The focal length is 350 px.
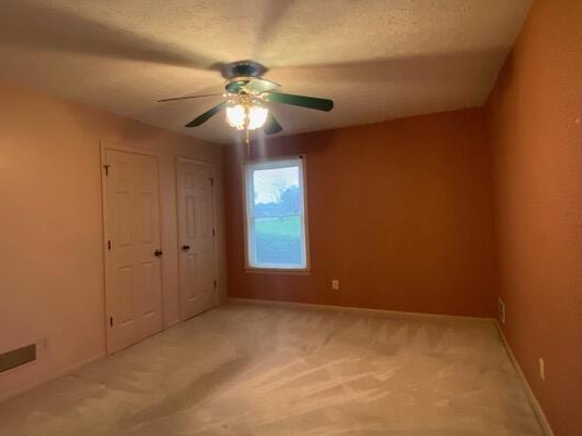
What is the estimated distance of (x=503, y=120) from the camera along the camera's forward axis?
293 cm

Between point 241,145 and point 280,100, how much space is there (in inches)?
106

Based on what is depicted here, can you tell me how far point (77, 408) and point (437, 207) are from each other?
391cm

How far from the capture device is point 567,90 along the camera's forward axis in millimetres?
1551

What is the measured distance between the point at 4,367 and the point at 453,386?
330cm

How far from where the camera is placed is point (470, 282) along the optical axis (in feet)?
13.2

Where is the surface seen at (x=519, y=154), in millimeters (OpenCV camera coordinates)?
(1547, -437, 2442)

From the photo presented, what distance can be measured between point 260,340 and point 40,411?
191 centimetres

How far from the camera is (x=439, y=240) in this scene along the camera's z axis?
13.6ft

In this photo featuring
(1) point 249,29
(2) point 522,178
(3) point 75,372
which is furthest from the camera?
(3) point 75,372

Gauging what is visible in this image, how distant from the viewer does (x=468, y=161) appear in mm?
3987

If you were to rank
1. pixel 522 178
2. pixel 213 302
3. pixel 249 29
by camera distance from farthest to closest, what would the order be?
pixel 213 302 → pixel 522 178 → pixel 249 29

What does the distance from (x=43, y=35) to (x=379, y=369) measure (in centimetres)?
331

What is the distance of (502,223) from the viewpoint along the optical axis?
130 inches

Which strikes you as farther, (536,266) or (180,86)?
(180,86)

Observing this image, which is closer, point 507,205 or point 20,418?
point 20,418

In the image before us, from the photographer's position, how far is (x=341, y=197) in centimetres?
454

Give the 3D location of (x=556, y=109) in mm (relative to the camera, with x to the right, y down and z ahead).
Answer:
(1244, -517, 1691)

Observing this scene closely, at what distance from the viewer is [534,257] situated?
2.23 meters

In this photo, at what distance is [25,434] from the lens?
2.10 metres

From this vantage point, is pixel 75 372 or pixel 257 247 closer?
pixel 75 372

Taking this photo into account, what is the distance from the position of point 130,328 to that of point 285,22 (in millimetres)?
3244

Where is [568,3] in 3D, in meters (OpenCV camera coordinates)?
(1.14, -0.88, 1.47)
